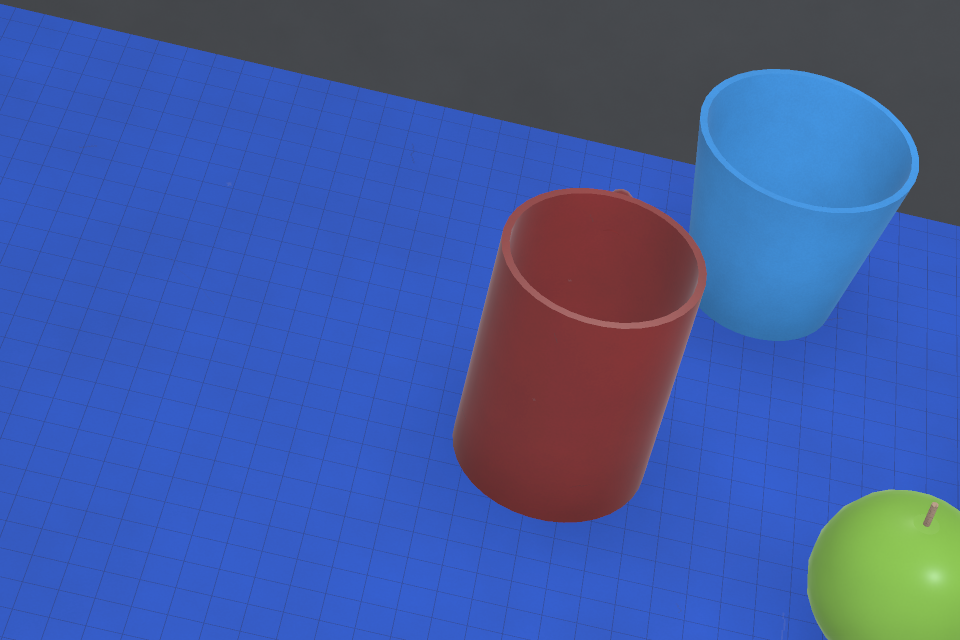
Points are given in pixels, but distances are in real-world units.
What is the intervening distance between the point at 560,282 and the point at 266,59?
0.44 metres

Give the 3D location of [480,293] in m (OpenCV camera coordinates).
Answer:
(0.000, -0.011, 1.042)

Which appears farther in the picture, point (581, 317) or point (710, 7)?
point (710, 7)

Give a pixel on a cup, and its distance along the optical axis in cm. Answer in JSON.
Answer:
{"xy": [802, 159], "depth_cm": 107.3}

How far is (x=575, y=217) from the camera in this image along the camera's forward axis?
94.9 centimetres

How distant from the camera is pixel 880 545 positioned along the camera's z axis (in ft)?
2.93

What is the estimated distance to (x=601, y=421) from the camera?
92.1 cm

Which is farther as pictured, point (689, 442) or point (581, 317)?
point (689, 442)

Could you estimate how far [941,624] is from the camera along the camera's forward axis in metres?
0.89

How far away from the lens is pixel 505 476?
0.95 m

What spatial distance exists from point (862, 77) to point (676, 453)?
38.8 centimetres

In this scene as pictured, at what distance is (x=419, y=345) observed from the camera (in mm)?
1013

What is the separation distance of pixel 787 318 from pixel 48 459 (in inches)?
12.09

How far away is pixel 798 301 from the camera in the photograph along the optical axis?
1034mm

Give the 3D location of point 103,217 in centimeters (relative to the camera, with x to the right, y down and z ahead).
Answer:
(-15.2, -4.1, 103.4)

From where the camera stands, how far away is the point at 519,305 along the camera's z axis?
902 mm

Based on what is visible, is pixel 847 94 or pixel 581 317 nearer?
pixel 581 317

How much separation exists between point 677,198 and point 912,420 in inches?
5.92
